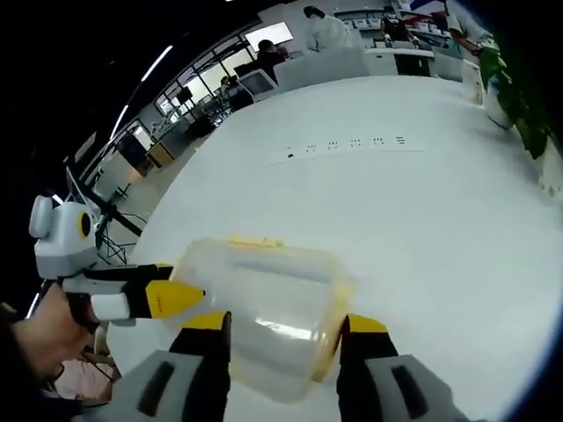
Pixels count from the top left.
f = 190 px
The z-distance from the camera to the surface at <233, 152> is 496 millimeters.
The z-distance from the camera to the surface at <149, 116> is 3834 millimeters.
The z-distance from the camera to the surface at <413, 350> is 108 millimeters.
